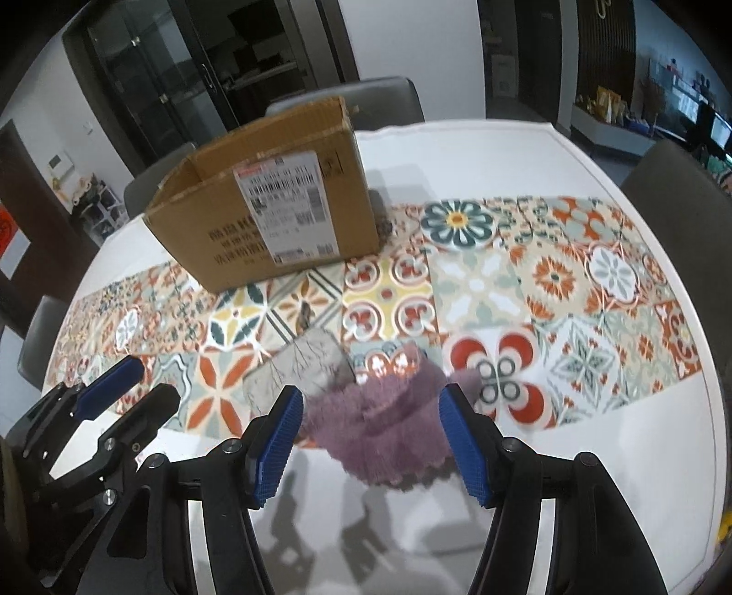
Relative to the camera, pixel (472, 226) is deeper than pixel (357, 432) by 10.1 cm.
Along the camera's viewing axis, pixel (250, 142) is 29.1 cm out.
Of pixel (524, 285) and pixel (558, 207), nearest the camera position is pixel (524, 285).
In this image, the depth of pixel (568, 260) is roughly 25.5 cm.
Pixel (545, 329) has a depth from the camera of 22.4 cm.
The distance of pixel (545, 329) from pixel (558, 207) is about 19.9 cm.
